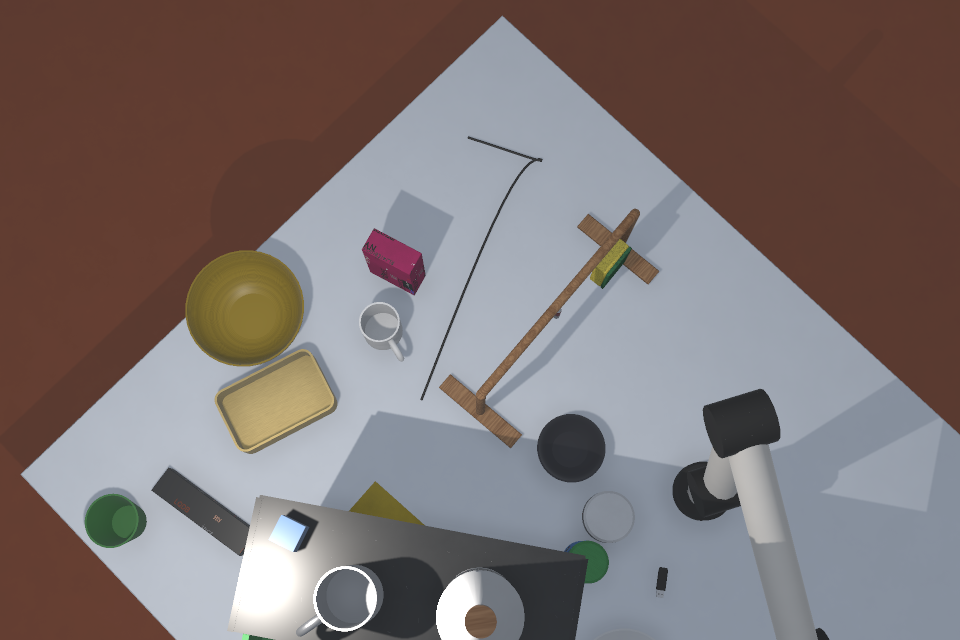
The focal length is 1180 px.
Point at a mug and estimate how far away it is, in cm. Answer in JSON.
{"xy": [345, 599], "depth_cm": 139.5}
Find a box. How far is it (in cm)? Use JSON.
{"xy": [203, 510], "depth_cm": 193.7}
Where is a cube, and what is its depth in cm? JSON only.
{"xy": [288, 533], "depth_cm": 138.1}
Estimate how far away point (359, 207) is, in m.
2.074
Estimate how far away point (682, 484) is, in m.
1.950
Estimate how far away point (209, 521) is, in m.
1.933
